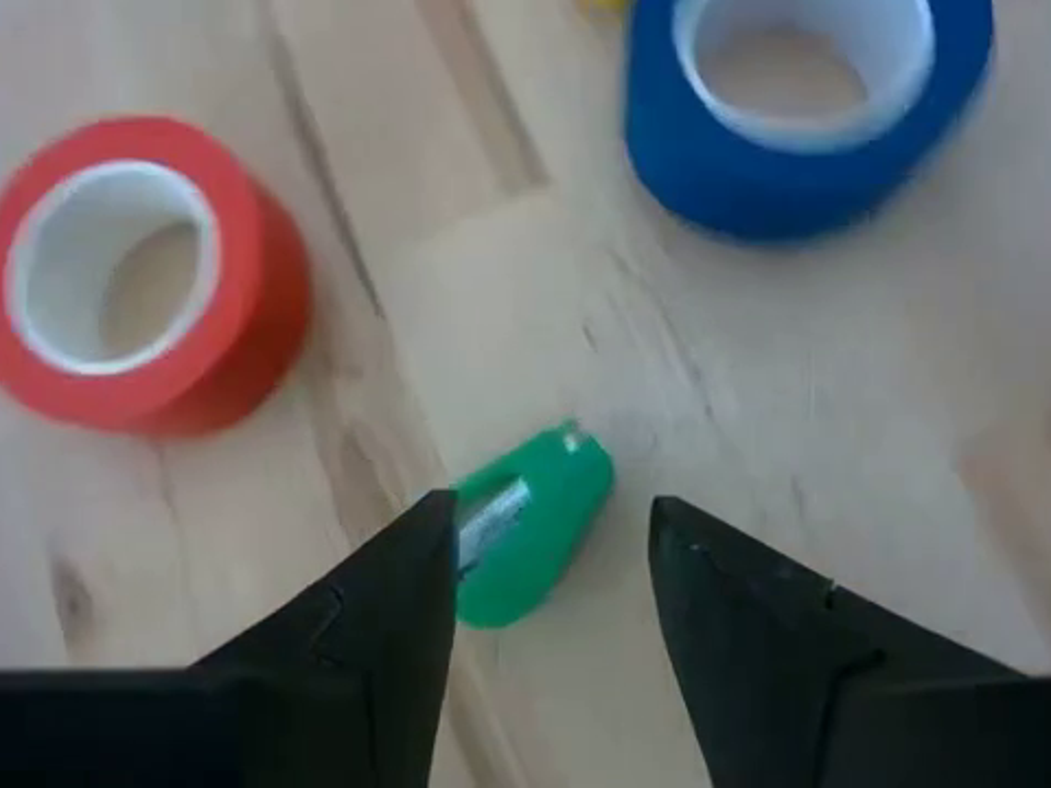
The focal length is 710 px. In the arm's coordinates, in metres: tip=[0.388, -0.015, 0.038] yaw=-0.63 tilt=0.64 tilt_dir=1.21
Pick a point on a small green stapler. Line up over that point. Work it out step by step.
Small green stapler: pixel (528, 526)
Where the gripper would land: (561, 530)
Offset right in the picture ≈ -0.006 m
Offset up in the picture ≈ 0.001 m
Picture right, in the arm's axes = (cos(yaw), sin(yaw)) = (cos(-0.63), sin(-0.63)) = (0.808, -0.589)
Picture up, in the arm's axes = (-sin(yaw), cos(yaw)) = (0.589, 0.808)
Move = offset right * picture right + offset up * picture up = -0.006 * (0.808, -0.589) + 0.001 * (0.589, 0.808) = (-0.004, 0.004) m
Target = tip + move = (0.388, -0.015) + (-0.004, 0.004) = (0.384, -0.011) m
Distance to move = sqrt((-0.004)^2 + 0.004^2) = 0.006 m
Already lined up (within 0.02 m)? 0.006 < 0.02, so yes
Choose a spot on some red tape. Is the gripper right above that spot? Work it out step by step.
Red tape: pixel (134, 274)
Where the gripper would land: (561, 530)
Offset right in the picture ≈ -0.097 m
Offset up in the picture ≈ 0.060 m
Picture right, in the arm's axes = (cos(yaw), sin(yaw)) = (cos(-0.63), sin(-0.63)) = (0.808, -0.589)
Picture up, in the arm's axes = (-sin(yaw), cos(yaw)) = (0.589, 0.808)
Move = offset right * picture right + offset up * picture up = -0.097 * (0.808, -0.589) + 0.060 * (0.589, 0.808) = (-0.043, 0.106) m
Target = tip + move = (0.388, -0.015) + (-0.043, 0.106) = (0.345, 0.091) m
Distance to move = sqrt((-0.043)^2 + 0.106^2) = 0.114 m
Lined up (within 0.02 m)? 0.114 >= 0.02, so no
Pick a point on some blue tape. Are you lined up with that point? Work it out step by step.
Blue tape: pixel (802, 99)
Where the gripper would land: (561, 530)
Offset right in the picture ≈ 0.051 m
Offset up in the picture ≈ 0.089 m
Picture right, in the arm's axes = (cos(yaw), sin(yaw)) = (cos(-0.63), sin(-0.63)) = (0.808, -0.589)
Picture up, in the arm's axes = (-sin(yaw), cos(yaw)) = (0.589, 0.808)
Move = offset right * picture right + offset up * picture up = 0.051 * (0.808, -0.589) + 0.089 * (0.589, 0.808) = (0.094, 0.042) m
Target = tip + move = (0.388, -0.015) + (0.094, 0.042) = (0.482, 0.027) m
Distance to move = sqrt(0.094^2 + 0.042^2) = 0.103 m
Lined up (within 0.02 m)? 0.103 >= 0.02, so no
